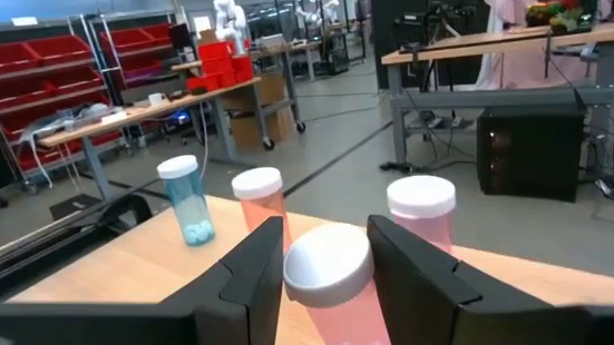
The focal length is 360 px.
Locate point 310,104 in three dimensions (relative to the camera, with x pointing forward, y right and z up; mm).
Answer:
(5031, 38, 955)

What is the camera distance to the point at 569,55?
8.131 ft

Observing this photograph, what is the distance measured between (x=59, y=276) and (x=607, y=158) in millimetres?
2660

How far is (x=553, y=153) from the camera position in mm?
1980

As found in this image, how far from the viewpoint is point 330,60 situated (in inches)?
230.20

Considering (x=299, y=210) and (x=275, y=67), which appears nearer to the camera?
(x=299, y=210)

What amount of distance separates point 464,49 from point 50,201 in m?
3.65

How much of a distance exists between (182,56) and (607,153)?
424.9cm

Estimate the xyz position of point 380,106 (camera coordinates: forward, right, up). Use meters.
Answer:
(4.477, 0.896, 0.816)

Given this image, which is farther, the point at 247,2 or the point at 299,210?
the point at 247,2

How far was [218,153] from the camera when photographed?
369.7cm

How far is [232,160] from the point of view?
3.41m

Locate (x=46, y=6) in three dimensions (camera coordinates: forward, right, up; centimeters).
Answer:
(421.9, -322.0, 205.5)

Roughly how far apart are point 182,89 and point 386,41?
2.19m

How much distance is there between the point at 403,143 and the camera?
105.99 inches

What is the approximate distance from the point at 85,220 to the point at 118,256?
0.46 meters

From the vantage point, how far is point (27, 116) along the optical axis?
3.57 metres

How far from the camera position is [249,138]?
12.245ft

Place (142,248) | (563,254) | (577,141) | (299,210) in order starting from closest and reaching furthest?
(142,248) → (563,254) → (577,141) → (299,210)

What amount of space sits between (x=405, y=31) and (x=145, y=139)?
3.62 metres

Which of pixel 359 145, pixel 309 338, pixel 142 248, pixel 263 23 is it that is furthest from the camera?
pixel 263 23

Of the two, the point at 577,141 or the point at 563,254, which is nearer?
the point at 563,254

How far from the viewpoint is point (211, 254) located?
0.804 ft
